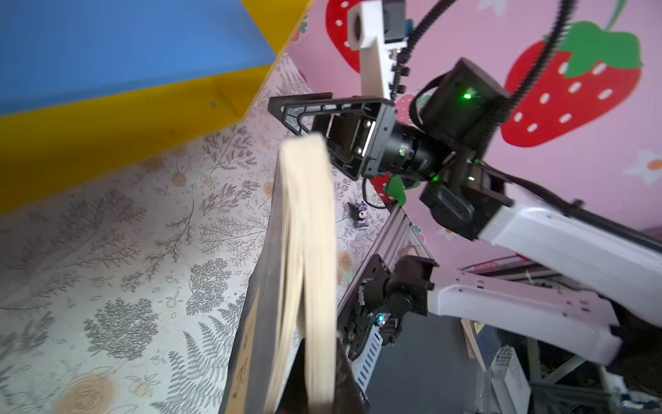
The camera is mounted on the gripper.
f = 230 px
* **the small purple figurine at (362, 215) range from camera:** 51.6 centimeters
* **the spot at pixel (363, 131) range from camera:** 19.8 centimeters
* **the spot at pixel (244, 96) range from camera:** 37.9 centimeters
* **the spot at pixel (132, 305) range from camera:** 25.8 centimeters
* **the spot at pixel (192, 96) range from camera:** 36.4 centimeters
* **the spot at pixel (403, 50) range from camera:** 22.8 centimeters
